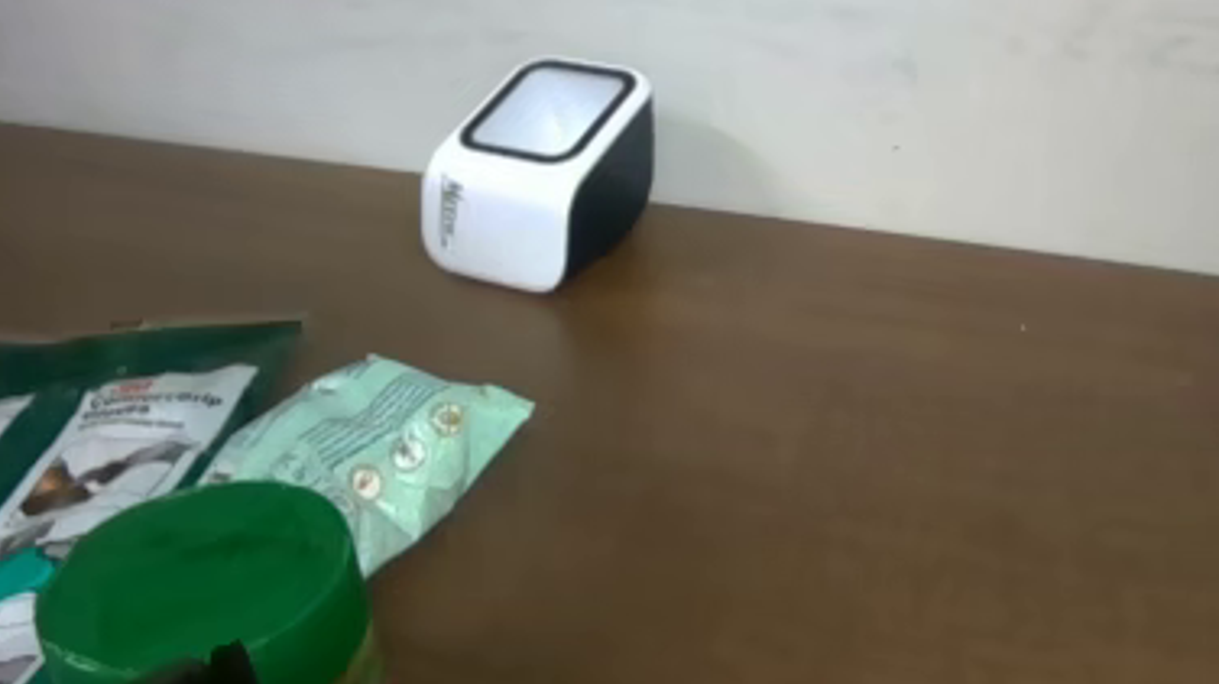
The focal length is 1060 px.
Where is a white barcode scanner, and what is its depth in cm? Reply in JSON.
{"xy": [543, 170], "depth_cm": 52.7}
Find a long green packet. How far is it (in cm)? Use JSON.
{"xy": [384, 439], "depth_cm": 35.2}
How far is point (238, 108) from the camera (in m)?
0.71
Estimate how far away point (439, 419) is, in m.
0.36
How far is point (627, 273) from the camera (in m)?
0.57
